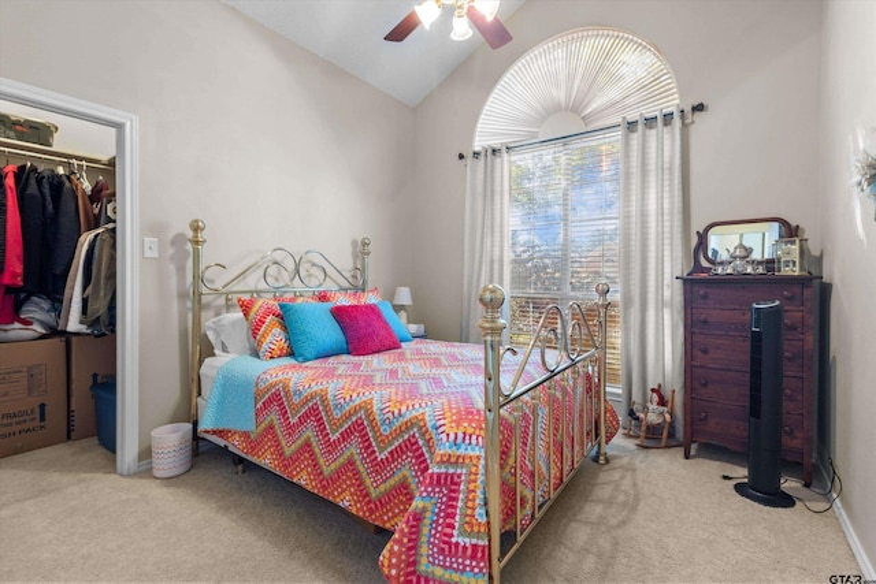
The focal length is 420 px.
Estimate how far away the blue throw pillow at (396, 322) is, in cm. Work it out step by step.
Endpoints: (382, 300), (408, 342)
True size ≈ 36.0 cm
Size in pixels = √((408 - 382)² + (342 - 300)²) = 49 px
Distance = focal length × true size / size in pixels = 420 × 36.0 / 49 = 308.6 cm
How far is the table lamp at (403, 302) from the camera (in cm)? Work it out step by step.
Endpoints: (409, 287), (401, 320)
True size ≈ 31.9 cm
Size in pixels = √((409 - 401)² + (320 - 287)²) = 34 px
Distance = focal length × true size / size in pixels = 420 × 31.9 / 34 = 394.1 cm
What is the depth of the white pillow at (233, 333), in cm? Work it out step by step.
Endpoints: (205, 334), (251, 334)
True size ≈ 27.5 cm
Size in pixels = 251 - 205 = 46 px
Distance = focal length × true size / size in pixels = 420 × 27.5 / 46 = 251.1 cm
